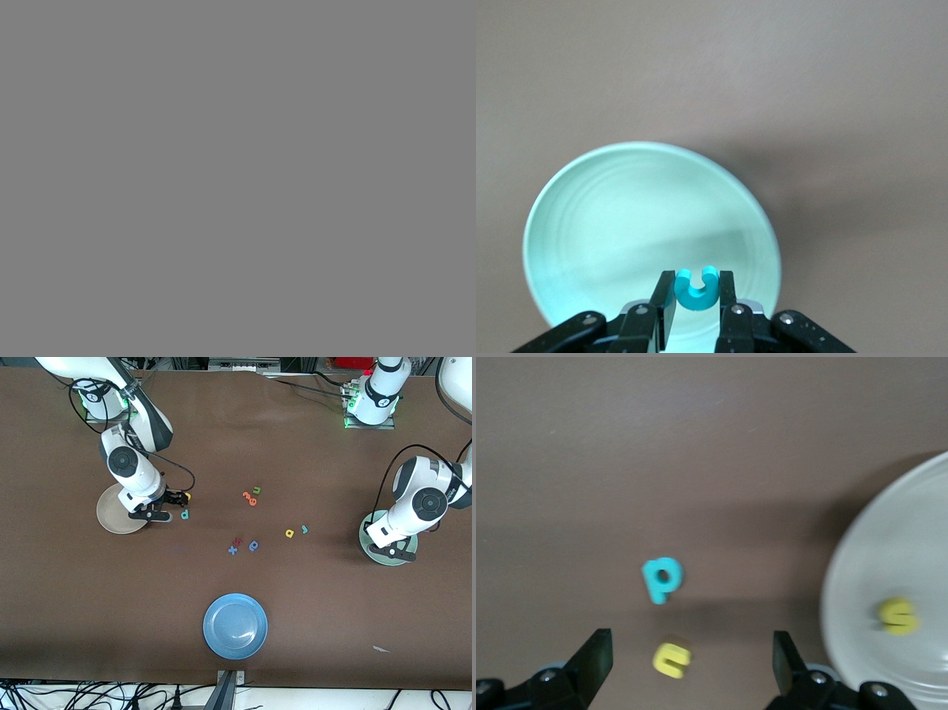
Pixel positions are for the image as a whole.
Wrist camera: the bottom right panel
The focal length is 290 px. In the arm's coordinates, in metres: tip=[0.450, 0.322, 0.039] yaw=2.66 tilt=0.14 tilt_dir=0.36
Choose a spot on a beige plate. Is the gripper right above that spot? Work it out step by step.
Beige plate: pixel (889, 570)
Going straight down, the gripper lands at: (705, 600)
Error right in the image ≈ 0.126 m
Error up in the image ≈ 0.027 m
Image right, in the arm's axes = (cos(yaw), sin(yaw)) = (cos(2.66), sin(2.66)) = (-0.886, 0.463)
Image up, in the arm's axes = (-sin(yaw), cos(yaw)) = (-0.463, -0.886)
Move = error right * image right + error up * image up = 0.126 * (-0.886, 0.463) + 0.027 * (-0.463, -0.886) = (-0.124, 0.034) m
Target = tip + move = (0.450, 0.322) + (-0.124, 0.034) = (0.326, 0.356) m
Length of the move = sqrt((-0.124)^2 + 0.034^2) = 0.129 m
Lined up (within 0.02 m)? 0.129 >= 0.02, so no
